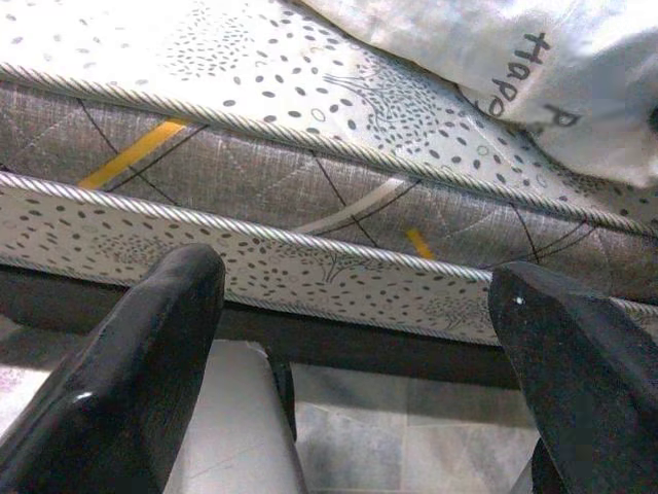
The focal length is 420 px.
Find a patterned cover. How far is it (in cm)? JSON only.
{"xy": [286, 72], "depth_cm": 27.9}
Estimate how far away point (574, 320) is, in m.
0.069
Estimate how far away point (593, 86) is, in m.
0.240
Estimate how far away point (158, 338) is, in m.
0.064
